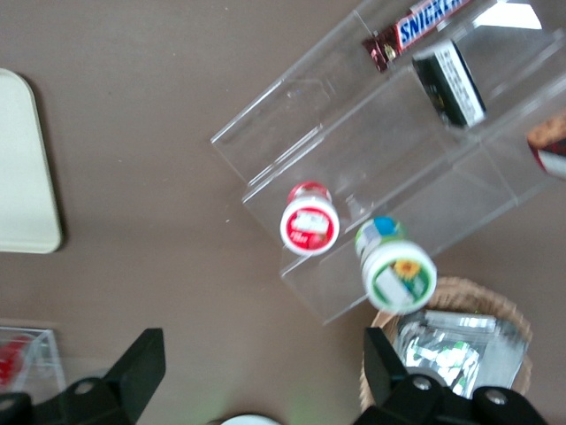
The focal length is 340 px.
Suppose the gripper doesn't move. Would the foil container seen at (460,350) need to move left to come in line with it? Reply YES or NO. YES
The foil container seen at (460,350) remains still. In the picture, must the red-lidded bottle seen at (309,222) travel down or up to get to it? down
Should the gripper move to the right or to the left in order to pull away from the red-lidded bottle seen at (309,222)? left
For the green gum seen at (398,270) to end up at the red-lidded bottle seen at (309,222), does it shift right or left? left
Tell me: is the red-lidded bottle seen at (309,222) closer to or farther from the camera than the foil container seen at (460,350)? closer
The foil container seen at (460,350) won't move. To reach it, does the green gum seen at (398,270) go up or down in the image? down
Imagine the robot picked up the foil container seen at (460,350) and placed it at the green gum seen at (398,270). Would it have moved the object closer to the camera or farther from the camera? closer
